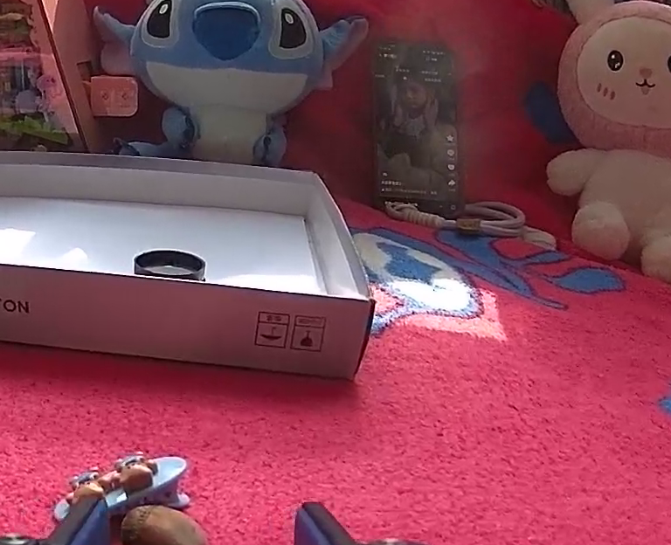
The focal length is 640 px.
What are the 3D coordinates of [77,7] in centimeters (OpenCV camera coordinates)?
(-21.0, -23.7, 50.1)

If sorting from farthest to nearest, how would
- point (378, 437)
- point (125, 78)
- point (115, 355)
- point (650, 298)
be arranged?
point (125, 78) > point (650, 298) > point (115, 355) > point (378, 437)

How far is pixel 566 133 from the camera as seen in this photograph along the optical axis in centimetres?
59.0

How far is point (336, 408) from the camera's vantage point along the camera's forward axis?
9.40 inches

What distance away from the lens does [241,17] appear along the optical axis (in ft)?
1.460

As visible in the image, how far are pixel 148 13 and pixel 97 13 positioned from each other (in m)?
0.087

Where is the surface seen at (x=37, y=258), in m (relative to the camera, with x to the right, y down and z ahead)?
(-0.155, -0.010, 0.317)

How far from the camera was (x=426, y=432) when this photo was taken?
23.0 centimetres

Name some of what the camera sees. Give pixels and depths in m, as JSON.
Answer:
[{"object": "brown nut", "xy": [164, 541], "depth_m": 0.144}]

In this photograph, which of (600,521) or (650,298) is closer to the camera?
(600,521)

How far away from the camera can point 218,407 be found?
225 mm

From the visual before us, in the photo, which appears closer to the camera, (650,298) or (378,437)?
(378,437)

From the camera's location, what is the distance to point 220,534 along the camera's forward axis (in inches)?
6.56

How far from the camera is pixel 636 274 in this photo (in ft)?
1.505

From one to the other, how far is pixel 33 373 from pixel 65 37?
1.146 ft

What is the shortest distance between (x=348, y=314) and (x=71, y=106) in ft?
1.074

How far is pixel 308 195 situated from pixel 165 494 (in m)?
0.310

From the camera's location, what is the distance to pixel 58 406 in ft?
0.677
